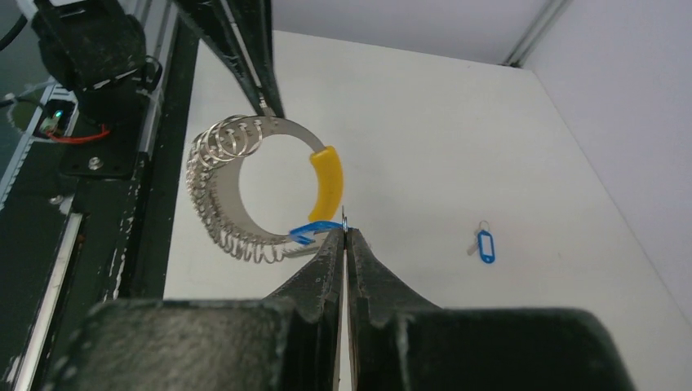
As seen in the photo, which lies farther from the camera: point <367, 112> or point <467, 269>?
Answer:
Point <367, 112>
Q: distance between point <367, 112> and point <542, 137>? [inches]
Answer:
13.7 inches
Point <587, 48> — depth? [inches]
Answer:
26.1 inches
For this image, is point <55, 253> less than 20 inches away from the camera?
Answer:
Yes
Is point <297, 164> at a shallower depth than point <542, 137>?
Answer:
Yes
